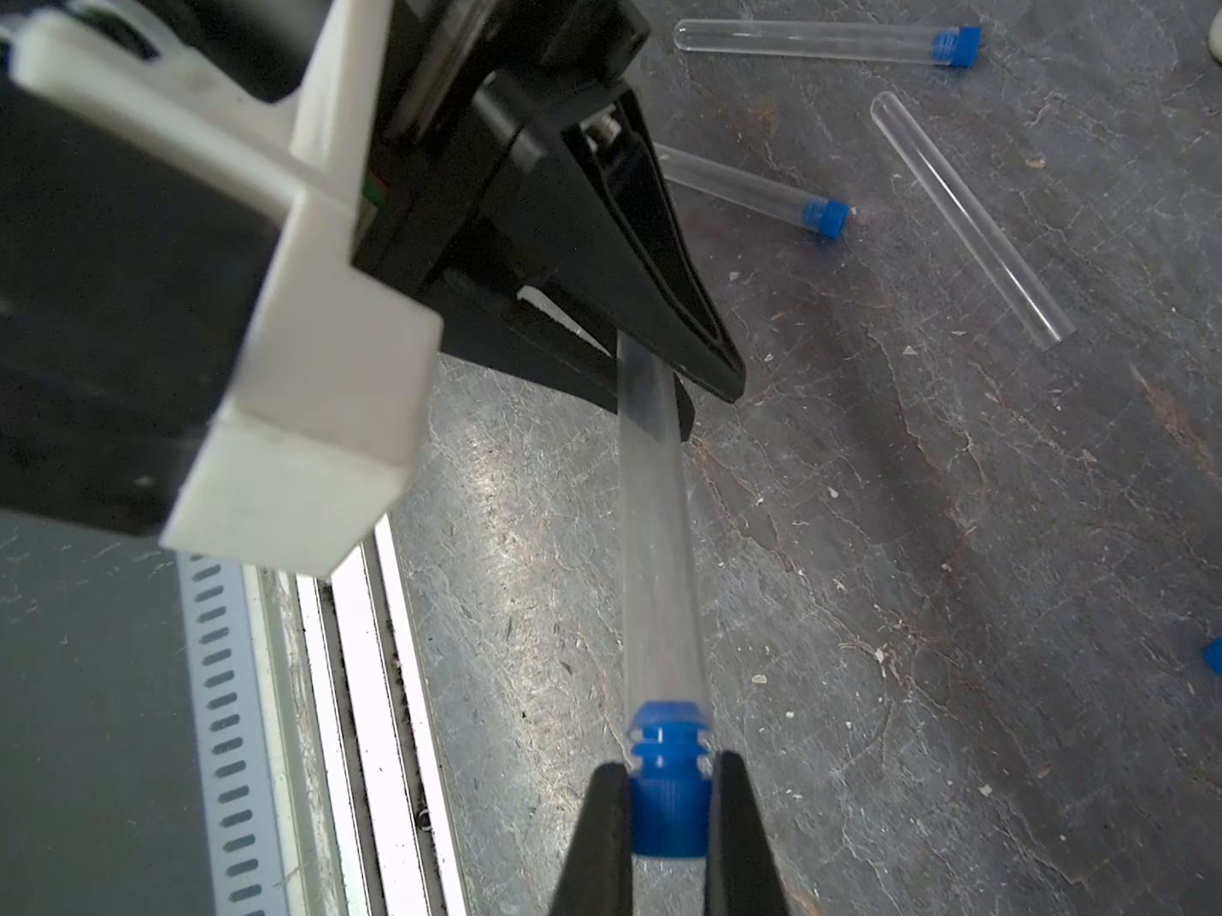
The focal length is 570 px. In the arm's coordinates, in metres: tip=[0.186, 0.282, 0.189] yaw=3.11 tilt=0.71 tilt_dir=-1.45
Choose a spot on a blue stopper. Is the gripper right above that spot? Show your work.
Blue stopper: at (671, 791)
Going straight down, the gripper lands at: (654, 810)
Offset right in the image ≈ 0.004 m
Offset up in the image ≈ 0.004 m
Image right, in the arm's axes = (cos(yaw), sin(yaw)) = (cos(3.11), sin(3.11)) = (-1.000, 0.032)
Image up, in the arm's axes = (-sin(yaw), cos(yaw)) = (-0.032, -1.000)
Move = offset right × image right + offset up × image up = 0.004 × (-1.000, 0.032) + 0.004 × (-0.032, -1.000) = (-0.004, -0.004) m
Goal = tip + move = (0.186, 0.282) + (-0.004, -0.004) = (0.182, 0.278) m
Length of the move = √((-0.004)² + (-0.004)²) = 0.006 m
Lined up (within 0.02 m)? 0.006 < 0.02, so yes
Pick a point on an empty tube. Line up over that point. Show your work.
Empty tube: at (970, 221)
Going straight down, the gripper lands at: (654, 810)
Offset right in the image ≈ 0.137 m
Offset up in the image ≈ 0.214 m
Image right, in the arm's axes = (cos(yaw), sin(yaw)) = (cos(3.11), sin(3.11)) = (-1.000, 0.032)
Image up, in the arm's axes = (-sin(yaw), cos(yaw)) = (-0.032, -1.000)
Move = offset right × image right + offset up × image up = 0.137 × (-1.000, 0.032) + 0.214 × (-0.032, -1.000) = (-0.144, -0.210) m
Goal = tip + move = (0.186, 0.282) + (-0.144, -0.210) = (0.042, 0.072) m
Length of the move = √((-0.144)² + (-0.210)²) = 0.255 m
Lined up already (within 0.02 m)? 0.255 ≥ 0.02, so no
